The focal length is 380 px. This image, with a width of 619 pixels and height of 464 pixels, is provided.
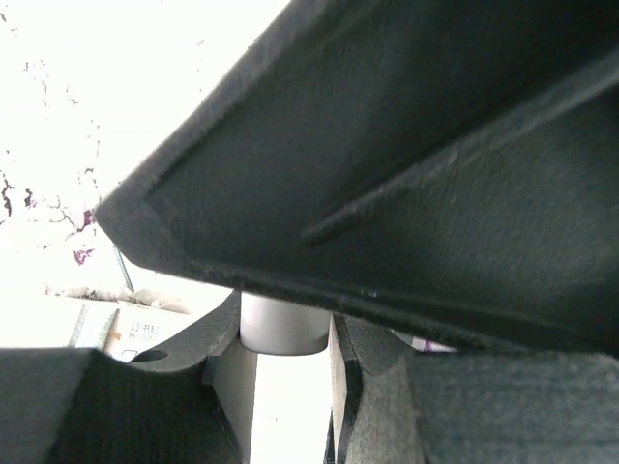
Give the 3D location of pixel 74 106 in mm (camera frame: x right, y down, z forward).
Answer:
(-94, -51, 148)

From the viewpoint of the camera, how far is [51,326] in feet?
0.527

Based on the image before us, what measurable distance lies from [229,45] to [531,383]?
0.201 metres

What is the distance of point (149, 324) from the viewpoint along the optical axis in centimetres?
17.4

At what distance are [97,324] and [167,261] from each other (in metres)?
0.143

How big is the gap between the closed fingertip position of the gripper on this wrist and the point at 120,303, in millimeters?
92

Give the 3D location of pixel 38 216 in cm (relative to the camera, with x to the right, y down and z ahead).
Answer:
(-10.8, -0.8, 14.7)

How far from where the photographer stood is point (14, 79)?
13.2 centimetres

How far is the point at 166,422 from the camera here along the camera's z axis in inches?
1.36

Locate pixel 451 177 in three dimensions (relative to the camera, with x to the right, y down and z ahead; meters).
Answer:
(0.017, -0.007, 0.045)

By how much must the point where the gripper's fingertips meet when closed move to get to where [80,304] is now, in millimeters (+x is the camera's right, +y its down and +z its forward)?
(-97, 12, 18)

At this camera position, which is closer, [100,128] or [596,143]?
[596,143]

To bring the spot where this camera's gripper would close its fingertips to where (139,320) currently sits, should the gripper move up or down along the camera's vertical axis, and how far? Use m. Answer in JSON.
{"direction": "down", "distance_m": 0.019}

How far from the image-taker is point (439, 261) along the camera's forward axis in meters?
0.050

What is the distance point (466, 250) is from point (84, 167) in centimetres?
15.9

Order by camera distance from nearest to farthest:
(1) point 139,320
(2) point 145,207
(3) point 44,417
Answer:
(3) point 44,417 < (2) point 145,207 < (1) point 139,320

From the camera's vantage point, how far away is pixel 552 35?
37 millimetres

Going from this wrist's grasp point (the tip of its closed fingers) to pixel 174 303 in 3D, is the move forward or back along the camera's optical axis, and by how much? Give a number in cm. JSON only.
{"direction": "forward", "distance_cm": 5.5}

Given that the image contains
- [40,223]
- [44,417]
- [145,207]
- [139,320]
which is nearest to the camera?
[44,417]

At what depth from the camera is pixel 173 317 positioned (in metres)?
0.187

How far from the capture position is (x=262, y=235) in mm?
54

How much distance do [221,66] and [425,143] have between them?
0.571ft

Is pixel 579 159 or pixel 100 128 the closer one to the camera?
pixel 579 159

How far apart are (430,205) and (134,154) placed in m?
0.158

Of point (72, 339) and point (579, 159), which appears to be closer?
point (579, 159)

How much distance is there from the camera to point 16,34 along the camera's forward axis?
13.0cm

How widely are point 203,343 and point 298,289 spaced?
36mm
